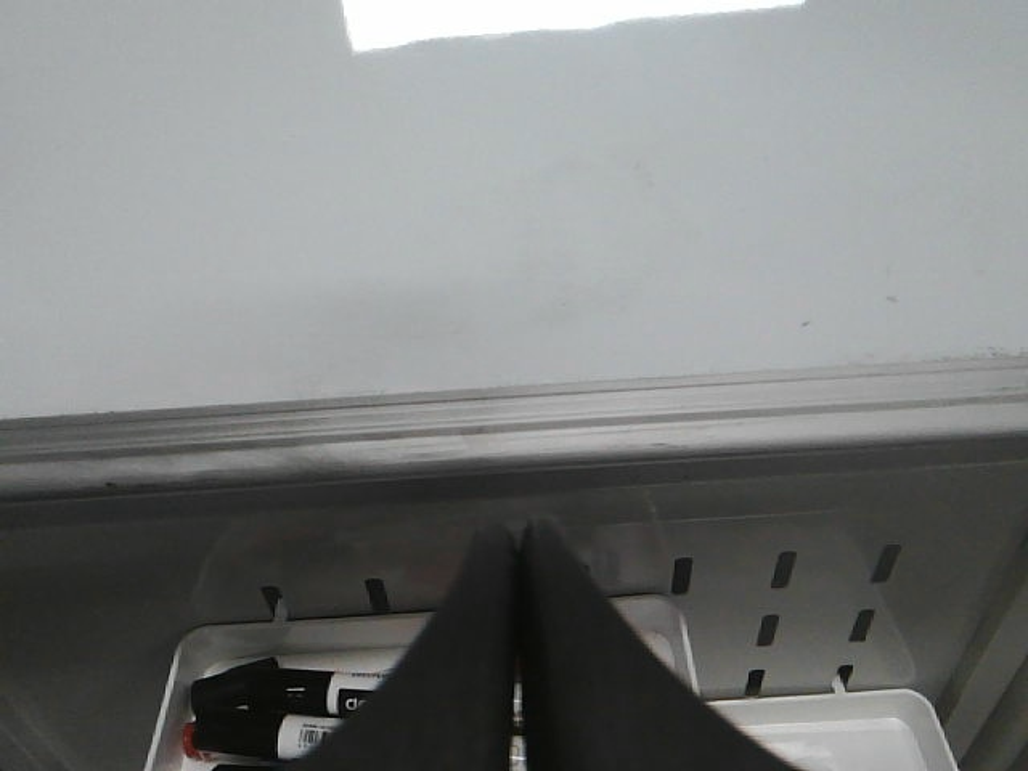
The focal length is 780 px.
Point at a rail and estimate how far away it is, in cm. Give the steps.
Position in the image: (514, 421)
Edge pixels: (511, 390), (516, 462)
Size in the image = √((516 - 511)² + (462 - 390)²) = 72 px
True size ≈ 1.8 cm
Distance = focal length · true size / size in the image = 780 · 1.8 / 72 = 19.5 cm
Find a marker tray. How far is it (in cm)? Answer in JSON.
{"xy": [211, 659], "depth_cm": 32.5}
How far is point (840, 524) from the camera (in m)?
0.29
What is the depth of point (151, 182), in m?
0.20
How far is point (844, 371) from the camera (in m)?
0.20
